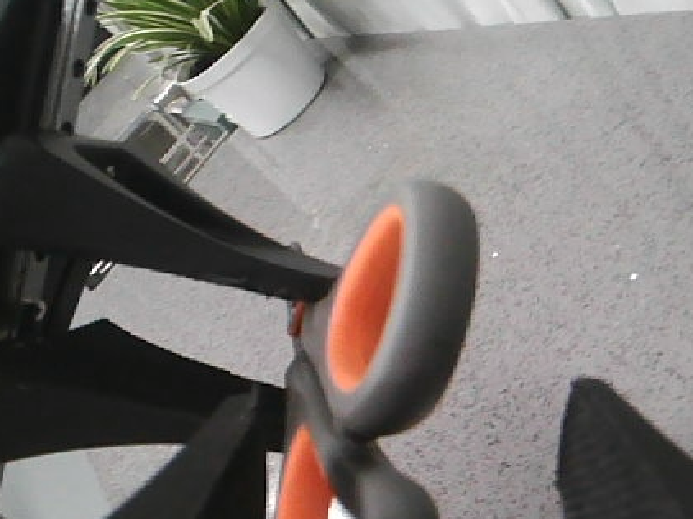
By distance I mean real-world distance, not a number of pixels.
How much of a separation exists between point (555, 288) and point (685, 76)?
206 millimetres

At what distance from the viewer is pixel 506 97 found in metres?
0.76

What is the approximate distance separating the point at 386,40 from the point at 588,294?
669mm

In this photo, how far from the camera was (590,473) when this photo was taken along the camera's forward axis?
0.10 metres

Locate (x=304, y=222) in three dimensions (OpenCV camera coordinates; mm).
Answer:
(-46, -41, 886)

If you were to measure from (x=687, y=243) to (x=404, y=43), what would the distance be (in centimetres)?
62.8

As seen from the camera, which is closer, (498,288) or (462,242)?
(462,242)

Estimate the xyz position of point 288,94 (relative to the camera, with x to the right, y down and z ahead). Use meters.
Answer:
(-0.079, -0.225, 1.097)

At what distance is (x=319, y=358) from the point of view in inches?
5.95

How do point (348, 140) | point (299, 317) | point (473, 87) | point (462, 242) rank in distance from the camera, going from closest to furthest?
1. point (462, 242)
2. point (299, 317)
3. point (473, 87)
4. point (348, 140)

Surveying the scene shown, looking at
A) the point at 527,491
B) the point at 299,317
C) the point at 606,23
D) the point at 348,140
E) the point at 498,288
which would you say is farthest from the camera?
the point at 348,140

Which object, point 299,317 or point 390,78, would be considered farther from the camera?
point 390,78

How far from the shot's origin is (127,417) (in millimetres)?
207

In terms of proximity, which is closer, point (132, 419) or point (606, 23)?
point (132, 419)

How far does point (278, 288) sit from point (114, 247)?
0.04m

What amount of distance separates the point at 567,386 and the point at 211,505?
42.3 centimetres

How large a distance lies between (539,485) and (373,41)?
0.80 m

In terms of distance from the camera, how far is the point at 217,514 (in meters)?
0.09

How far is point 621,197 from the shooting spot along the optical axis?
1.828ft

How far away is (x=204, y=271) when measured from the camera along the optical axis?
19.1cm

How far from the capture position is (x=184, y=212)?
204 mm

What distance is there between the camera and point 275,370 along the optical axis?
73.4cm

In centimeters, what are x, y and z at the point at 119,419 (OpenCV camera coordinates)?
(-5.6, 3.9, 20.7)
